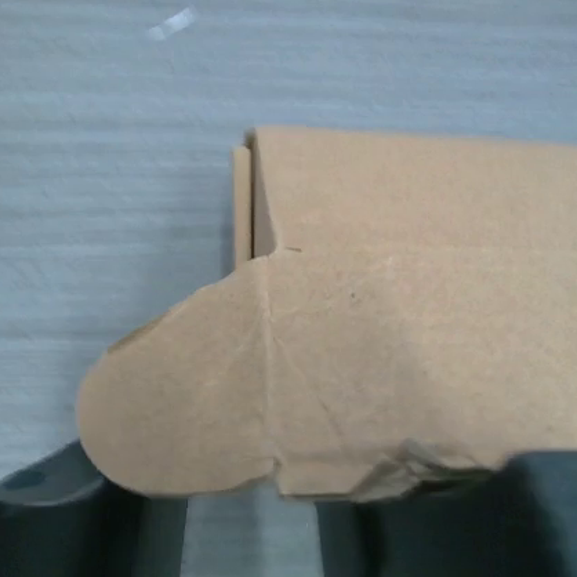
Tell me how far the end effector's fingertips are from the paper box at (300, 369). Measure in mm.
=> 79
